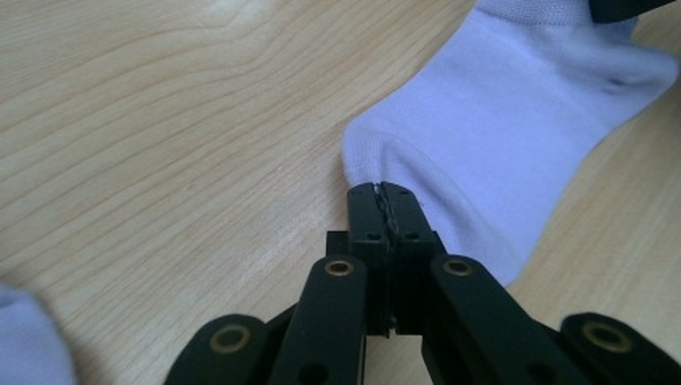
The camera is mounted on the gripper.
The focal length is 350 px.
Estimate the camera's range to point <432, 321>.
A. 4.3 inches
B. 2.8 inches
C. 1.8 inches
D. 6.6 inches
B

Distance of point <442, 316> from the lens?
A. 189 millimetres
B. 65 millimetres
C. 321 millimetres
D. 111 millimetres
B

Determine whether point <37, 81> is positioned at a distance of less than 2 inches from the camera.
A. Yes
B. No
B

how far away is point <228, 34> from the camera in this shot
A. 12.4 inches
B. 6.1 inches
B

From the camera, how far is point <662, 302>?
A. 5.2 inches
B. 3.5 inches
A

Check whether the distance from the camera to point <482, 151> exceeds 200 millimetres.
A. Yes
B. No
B

